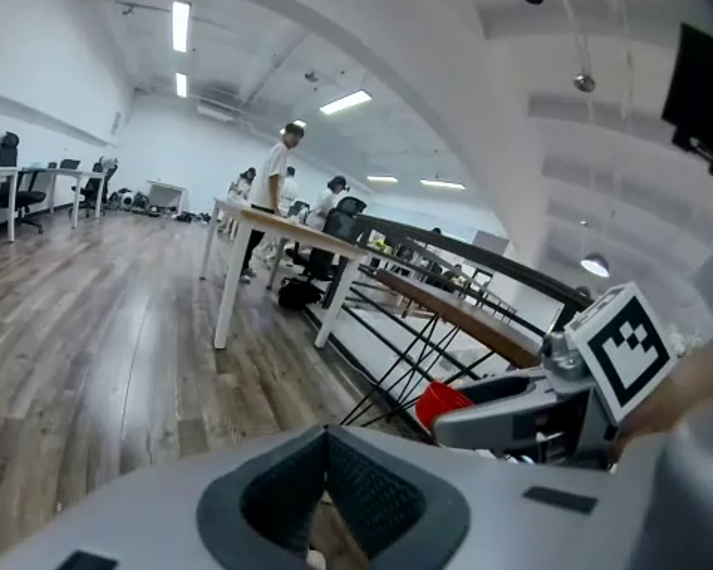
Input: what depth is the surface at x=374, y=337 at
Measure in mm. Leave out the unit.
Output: 1928
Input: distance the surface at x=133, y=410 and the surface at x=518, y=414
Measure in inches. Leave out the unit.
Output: 41
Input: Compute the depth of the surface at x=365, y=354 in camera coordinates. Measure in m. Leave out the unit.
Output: 1.56
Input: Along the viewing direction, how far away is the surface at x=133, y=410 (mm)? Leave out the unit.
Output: 483
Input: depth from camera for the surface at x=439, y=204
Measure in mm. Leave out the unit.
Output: 5705
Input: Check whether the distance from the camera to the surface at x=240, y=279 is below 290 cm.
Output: Yes.
